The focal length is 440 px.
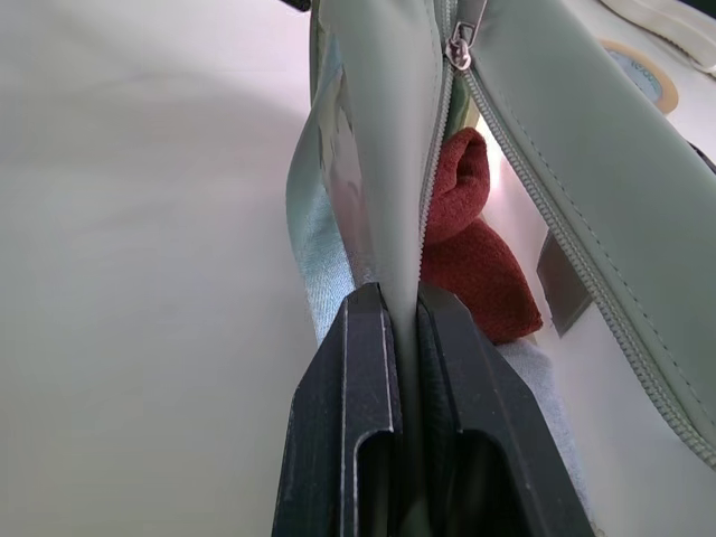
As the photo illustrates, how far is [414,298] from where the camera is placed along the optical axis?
3.09 inches

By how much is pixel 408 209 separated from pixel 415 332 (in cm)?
2.4

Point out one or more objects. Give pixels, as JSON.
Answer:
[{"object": "reddish cloth", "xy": [470, 252]}]

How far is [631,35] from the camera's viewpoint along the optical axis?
50.4cm

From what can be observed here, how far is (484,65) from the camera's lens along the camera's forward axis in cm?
10.9

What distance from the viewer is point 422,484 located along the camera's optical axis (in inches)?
2.56

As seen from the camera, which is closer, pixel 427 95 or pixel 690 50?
pixel 427 95

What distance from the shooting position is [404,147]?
8.7 cm

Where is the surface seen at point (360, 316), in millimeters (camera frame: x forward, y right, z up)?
(72, 1, -8)

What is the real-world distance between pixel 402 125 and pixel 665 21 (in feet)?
1.966

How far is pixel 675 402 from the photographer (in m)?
0.074

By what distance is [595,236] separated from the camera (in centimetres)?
8.8

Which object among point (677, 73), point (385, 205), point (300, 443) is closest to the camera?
point (300, 443)

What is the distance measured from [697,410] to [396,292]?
0.054 metres

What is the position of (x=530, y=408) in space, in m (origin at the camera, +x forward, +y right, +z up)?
(0.060, 0.024, -0.019)

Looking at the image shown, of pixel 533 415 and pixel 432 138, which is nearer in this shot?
pixel 533 415

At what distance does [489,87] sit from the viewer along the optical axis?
10.8cm
